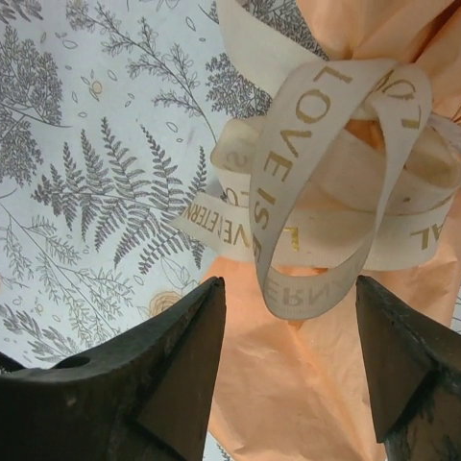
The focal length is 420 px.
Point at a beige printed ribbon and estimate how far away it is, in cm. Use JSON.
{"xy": [334, 194], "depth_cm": 16.0}
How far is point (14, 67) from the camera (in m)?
0.278
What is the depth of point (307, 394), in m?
0.214
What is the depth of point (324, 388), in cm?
20.8
